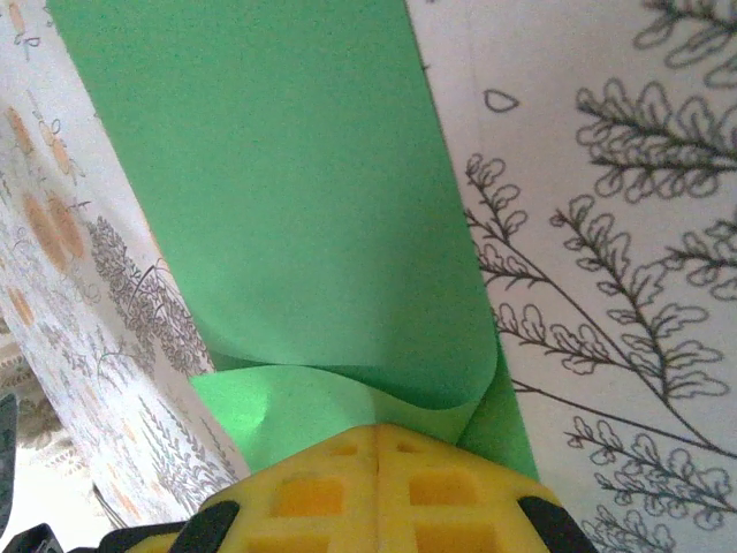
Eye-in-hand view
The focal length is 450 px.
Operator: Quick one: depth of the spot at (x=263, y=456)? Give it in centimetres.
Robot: Its depth is about 13.2 cm.
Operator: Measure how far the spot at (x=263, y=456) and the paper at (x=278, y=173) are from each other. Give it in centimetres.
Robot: It comes to 8.8 cm.
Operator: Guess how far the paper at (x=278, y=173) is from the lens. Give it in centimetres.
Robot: About 8.3 cm from the camera.
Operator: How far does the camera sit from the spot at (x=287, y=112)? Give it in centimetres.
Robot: It's about 7.5 cm away.
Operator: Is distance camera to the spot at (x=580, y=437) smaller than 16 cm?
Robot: yes
